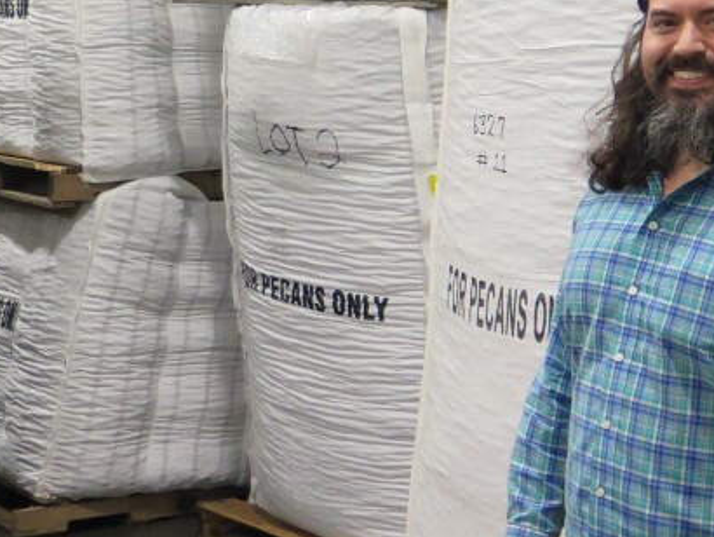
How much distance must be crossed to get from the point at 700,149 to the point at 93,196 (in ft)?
12.1

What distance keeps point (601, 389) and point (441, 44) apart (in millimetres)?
2434

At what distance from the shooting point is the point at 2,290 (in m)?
5.86

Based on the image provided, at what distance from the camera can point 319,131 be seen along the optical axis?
459 cm

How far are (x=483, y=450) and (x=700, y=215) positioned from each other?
1.40m

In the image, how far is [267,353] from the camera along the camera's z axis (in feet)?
16.2

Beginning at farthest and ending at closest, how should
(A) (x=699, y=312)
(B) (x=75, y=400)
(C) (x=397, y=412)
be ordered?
(B) (x=75, y=400) > (C) (x=397, y=412) > (A) (x=699, y=312)

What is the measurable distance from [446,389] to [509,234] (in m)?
0.47

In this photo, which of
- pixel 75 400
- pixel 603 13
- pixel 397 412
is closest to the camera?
pixel 603 13

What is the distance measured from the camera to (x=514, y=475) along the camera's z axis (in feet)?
7.72

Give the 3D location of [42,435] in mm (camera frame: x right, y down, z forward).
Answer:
(-1109, 587, 5505)

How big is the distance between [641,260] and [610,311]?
85 millimetres

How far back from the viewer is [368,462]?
15.2ft

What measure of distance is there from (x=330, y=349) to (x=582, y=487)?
8.45ft

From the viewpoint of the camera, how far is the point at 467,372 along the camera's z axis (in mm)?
3395

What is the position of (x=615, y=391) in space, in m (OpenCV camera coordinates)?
(0.35, 0.17, 2.08)

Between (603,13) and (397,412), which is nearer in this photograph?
(603,13)

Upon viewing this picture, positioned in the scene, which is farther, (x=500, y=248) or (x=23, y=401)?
(x=23, y=401)

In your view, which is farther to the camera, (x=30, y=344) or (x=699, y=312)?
(x=30, y=344)

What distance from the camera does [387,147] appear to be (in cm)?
446

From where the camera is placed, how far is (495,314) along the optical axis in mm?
3280

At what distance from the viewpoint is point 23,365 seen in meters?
5.63

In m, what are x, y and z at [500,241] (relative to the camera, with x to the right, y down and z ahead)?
(0.30, -0.06, 3.25)
